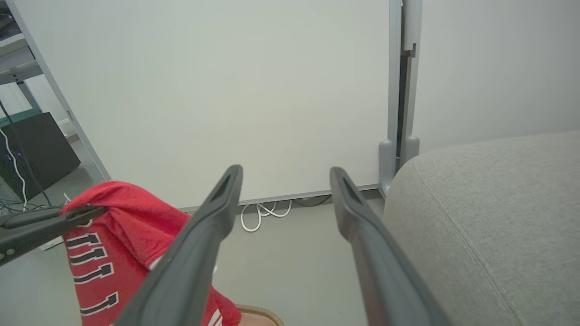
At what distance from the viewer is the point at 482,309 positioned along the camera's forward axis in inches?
7.54

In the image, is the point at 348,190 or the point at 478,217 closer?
the point at 348,190

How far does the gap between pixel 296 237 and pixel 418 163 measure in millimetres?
463

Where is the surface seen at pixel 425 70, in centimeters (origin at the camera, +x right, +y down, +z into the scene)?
(36.6, -24.4, 58.0)

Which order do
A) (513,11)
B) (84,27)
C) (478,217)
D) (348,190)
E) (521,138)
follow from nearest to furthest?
1. (348,190)
2. (478,217)
3. (521,138)
4. (513,11)
5. (84,27)

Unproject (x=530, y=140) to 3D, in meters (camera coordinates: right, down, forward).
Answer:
(0.400, -0.035, 0.344)

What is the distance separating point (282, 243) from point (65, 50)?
0.851 meters

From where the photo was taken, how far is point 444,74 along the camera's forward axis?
580 mm

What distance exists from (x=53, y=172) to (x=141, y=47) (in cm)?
169.9

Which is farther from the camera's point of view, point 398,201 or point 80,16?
point 80,16

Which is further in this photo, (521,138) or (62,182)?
(62,182)

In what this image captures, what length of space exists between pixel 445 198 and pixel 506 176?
0.083 metres

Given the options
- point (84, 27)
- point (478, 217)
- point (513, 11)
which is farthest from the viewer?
point (84, 27)

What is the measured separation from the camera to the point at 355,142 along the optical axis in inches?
27.06

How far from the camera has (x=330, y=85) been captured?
0.609 meters

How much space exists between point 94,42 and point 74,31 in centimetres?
5.8

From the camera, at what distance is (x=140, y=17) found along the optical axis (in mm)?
547

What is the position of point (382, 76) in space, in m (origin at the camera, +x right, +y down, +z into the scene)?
(0.255, -0.230, 0.592)

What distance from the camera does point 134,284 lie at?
0.204 m

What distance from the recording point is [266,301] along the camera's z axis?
1.835 ft

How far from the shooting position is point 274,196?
801mm

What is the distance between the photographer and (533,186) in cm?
25.0

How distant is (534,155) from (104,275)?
1.754 feet
